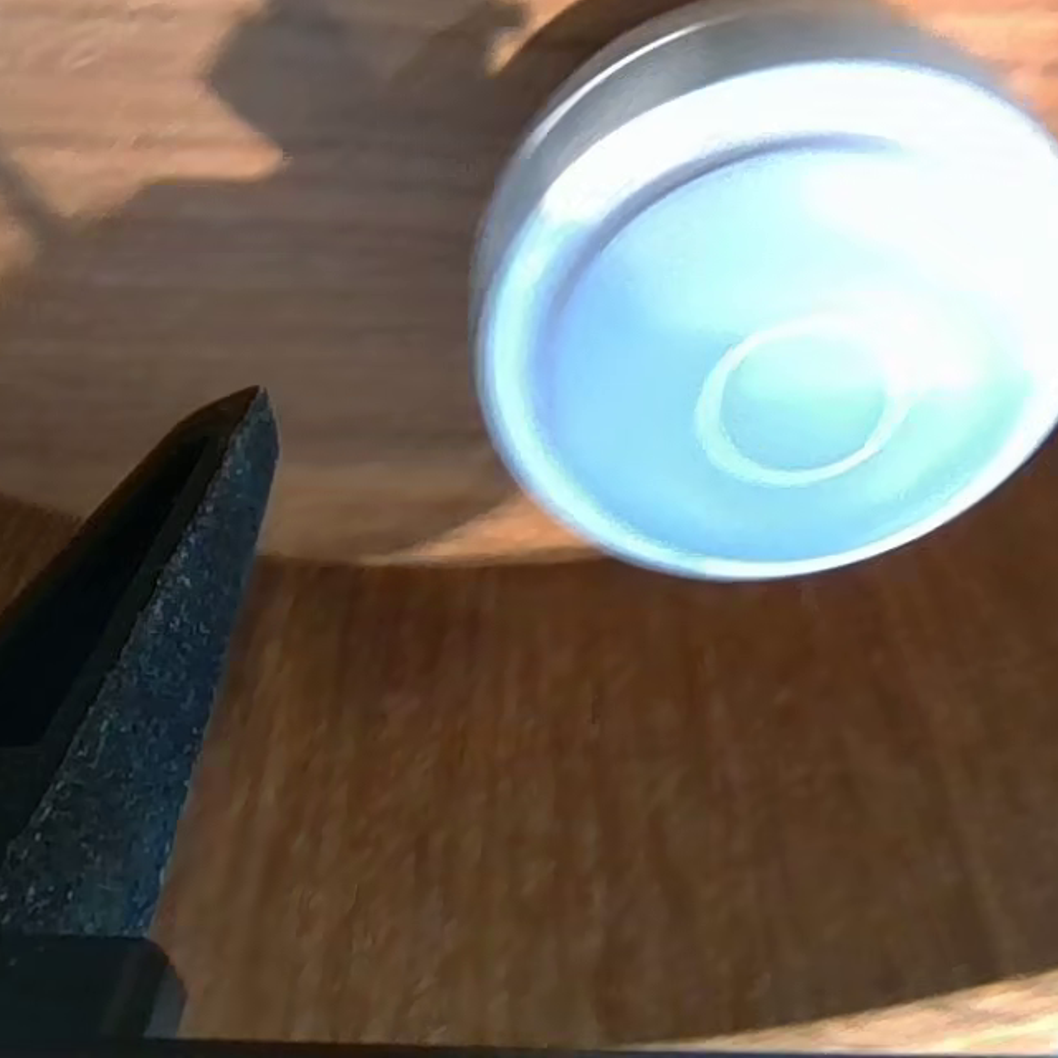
(1) How far should the jaws open to grab the white round puck-like container?
Solution: Approximately 7.4 cm.
